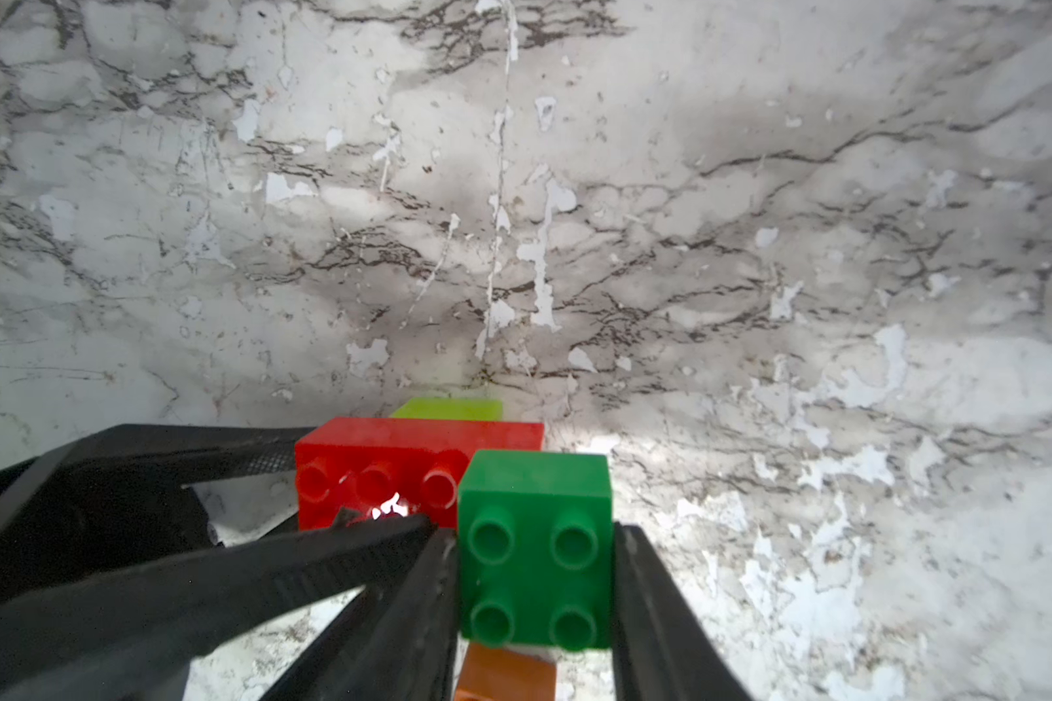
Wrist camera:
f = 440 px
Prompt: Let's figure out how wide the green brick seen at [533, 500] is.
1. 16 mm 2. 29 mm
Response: 2.

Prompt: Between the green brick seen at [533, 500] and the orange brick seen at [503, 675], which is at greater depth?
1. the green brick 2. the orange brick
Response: 2.

